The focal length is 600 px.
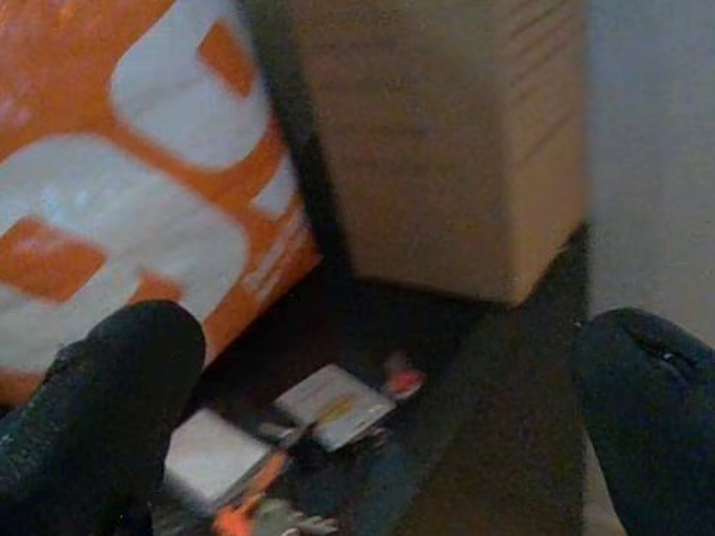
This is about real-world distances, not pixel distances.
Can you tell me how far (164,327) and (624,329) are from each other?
6.9cm

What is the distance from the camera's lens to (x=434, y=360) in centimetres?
47.5

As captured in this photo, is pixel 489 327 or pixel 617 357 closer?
pixel 617 357

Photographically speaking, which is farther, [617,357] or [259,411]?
[259,411]

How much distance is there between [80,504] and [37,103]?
0.37 m

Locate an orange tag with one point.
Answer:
(237, 523)

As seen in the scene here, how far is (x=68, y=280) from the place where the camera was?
0.39 m

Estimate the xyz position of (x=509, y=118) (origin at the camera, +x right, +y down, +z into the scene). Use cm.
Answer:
(10.6, -10.3, 42.2)

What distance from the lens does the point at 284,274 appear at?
1.798 feet

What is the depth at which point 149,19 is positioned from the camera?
40.5 cm

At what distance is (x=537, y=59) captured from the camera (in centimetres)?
44.1

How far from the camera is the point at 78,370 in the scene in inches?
2.79

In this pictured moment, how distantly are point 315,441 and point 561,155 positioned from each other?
309 millimetres

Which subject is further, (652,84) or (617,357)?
(652,84)

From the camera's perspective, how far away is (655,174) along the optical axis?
55.0cm

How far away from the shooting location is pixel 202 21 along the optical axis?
1.448 feet

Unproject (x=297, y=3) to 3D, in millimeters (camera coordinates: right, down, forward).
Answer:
(-46, -200, 458)
